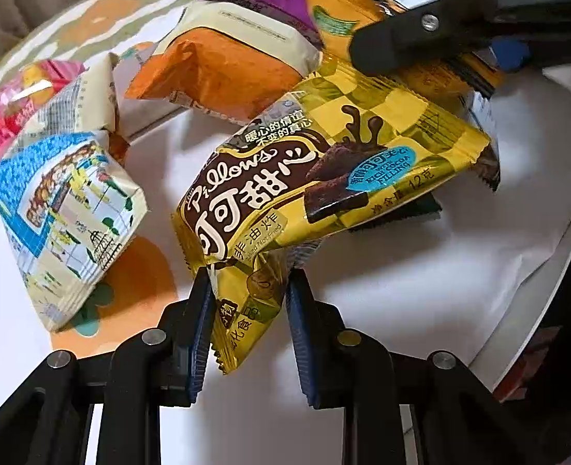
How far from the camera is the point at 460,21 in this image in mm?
67

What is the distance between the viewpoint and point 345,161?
0.104 meters

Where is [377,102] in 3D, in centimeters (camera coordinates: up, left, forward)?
(4.8, -3.6, 11.0)

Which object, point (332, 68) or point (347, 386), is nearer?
point (347, 386)

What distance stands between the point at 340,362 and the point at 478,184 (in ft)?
0.499

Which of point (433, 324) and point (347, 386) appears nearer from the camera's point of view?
point (347, 386)

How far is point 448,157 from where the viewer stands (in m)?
0.092

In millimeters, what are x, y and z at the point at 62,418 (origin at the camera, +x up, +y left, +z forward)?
(-43, 47, 48)

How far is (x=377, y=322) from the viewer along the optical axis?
0.147 metres

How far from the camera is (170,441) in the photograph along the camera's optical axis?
12.9 cm

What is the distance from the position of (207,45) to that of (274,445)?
0.673 feet

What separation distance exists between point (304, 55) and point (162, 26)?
2.315 feet

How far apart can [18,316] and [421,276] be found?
264 mm

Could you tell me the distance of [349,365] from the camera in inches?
2.97

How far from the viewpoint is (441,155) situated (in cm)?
9.3

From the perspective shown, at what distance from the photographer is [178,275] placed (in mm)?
172

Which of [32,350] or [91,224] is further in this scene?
[32,350]

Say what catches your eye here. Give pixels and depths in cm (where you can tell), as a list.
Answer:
- white tray (434, 295): 14.8 cm
- orange pack (221, 67)
